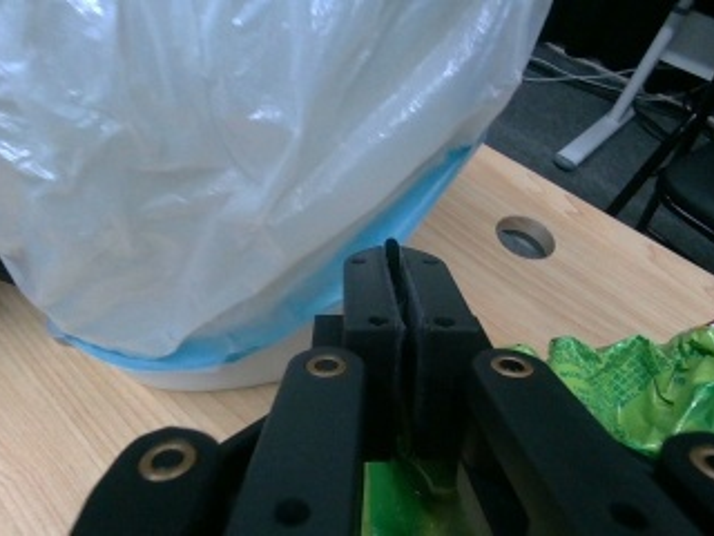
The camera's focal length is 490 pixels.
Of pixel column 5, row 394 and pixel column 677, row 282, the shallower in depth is pixel column 5, row 394.
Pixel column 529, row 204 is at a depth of 44 cm.
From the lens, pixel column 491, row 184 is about 45 cm away.
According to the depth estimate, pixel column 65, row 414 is 27 cm from the camera.
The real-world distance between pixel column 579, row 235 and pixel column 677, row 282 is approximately 8 cm.
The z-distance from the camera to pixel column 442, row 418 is 8 cm.
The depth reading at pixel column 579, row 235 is 42 cm.
